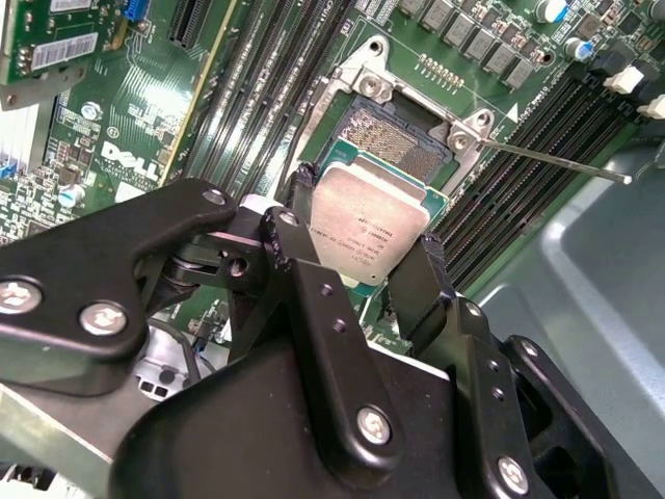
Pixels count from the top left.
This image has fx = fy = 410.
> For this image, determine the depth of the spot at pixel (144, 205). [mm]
90 mm
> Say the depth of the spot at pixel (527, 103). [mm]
174 mm
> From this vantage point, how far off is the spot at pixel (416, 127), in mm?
179 mm
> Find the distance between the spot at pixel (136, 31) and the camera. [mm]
160 mm
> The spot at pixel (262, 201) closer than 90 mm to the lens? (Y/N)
N
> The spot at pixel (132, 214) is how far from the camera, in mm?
85 mm
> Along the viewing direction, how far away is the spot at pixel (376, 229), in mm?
146 mm
